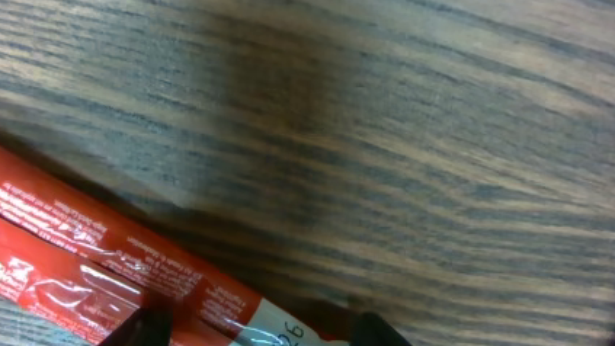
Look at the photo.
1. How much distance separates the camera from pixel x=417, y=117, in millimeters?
93 millimeters.
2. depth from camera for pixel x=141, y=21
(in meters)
0.084 meters.
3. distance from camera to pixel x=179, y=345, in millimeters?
95 millimeters.
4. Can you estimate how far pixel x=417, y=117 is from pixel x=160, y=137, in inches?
2.0 inches.
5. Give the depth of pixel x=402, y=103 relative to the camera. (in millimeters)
92 millimeters.
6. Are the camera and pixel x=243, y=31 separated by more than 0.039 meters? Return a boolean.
True
